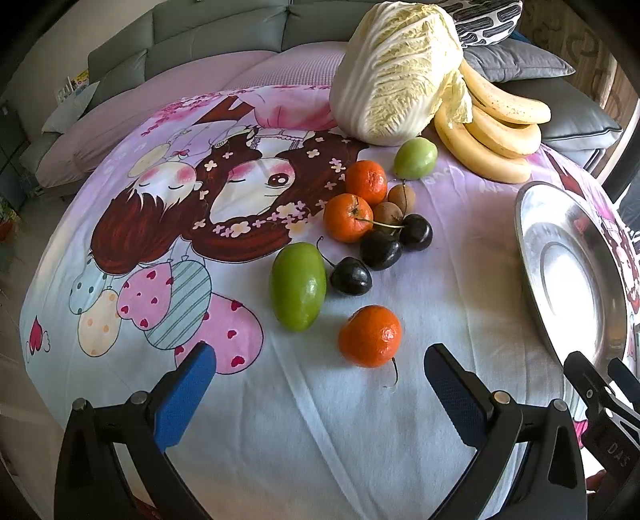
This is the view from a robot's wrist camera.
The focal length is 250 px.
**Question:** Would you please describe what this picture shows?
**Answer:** A robot's black gripper jaws reach toward a table with a cartoon-print cloth, holding a cabbage, bananas, small orange, green and dark fruits, and an empty metal plate, with a sofa behind it.

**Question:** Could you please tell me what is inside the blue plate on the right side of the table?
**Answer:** The plate is silver, not blue, and it's empty.

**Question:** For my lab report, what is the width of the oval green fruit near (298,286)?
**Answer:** 3.5cm

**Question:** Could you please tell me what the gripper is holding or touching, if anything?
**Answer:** The gripper does not appear to be holding or touching anything.

